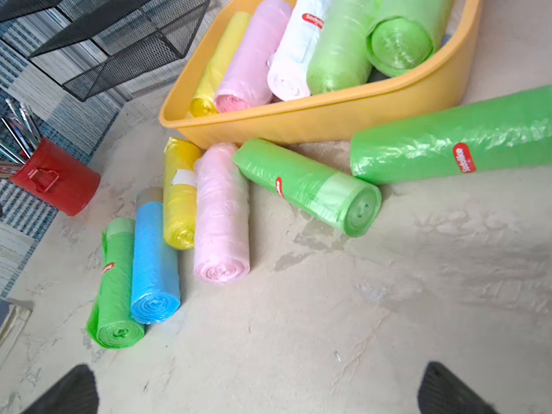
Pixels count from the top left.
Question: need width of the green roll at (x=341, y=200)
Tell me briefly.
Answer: The green roll at (x=341, y=200) is roughly 39 millimetres across.

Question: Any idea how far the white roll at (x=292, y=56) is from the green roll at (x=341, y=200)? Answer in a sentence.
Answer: The 3D distance between the white roll at (x=292, y=56) and the green roll at (x=341, y=200) comes to 133 millimetres.

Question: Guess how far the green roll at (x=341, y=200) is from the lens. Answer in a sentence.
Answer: The photo places the green roll at (x=341, y=200) at a depth of 246 millimetres.

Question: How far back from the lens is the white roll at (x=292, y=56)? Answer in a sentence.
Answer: From the viewpoint of this photo, the white roll at (x=292, y=56) is 297 millimetres away.

